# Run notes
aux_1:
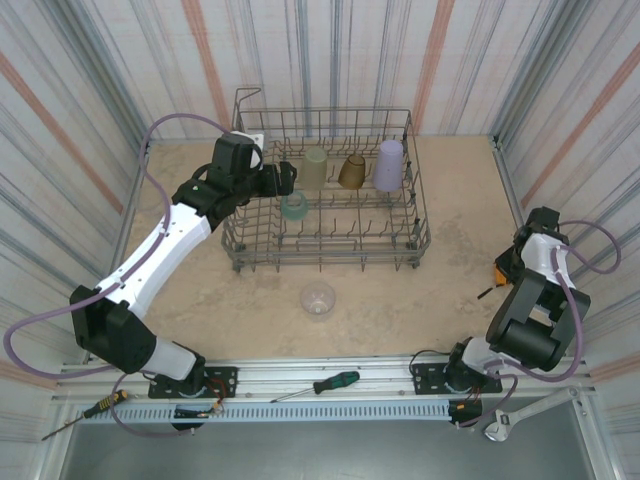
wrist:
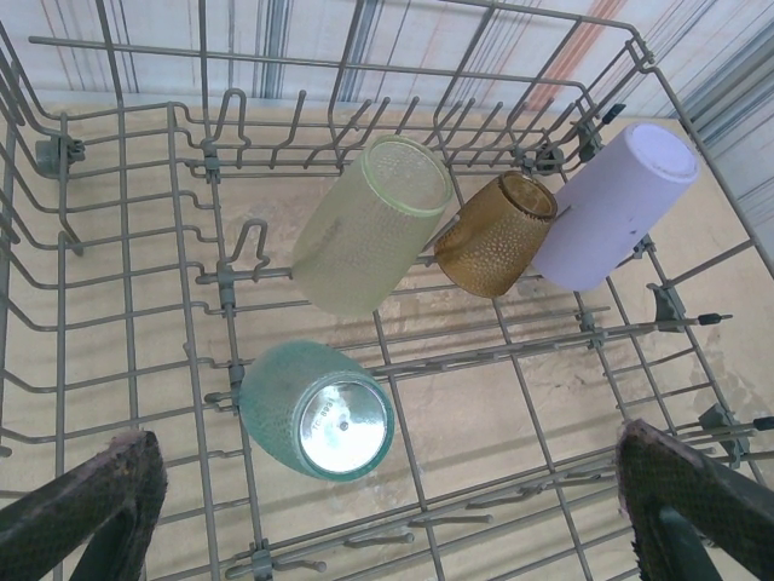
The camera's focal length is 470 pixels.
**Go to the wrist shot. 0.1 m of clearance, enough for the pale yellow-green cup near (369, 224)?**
Yes.

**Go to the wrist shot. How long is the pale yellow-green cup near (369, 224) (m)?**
0.129

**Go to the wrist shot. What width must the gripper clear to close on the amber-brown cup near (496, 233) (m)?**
0.065

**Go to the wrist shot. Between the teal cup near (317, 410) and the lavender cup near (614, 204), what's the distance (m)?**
0.263

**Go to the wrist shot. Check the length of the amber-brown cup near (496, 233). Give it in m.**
0.098

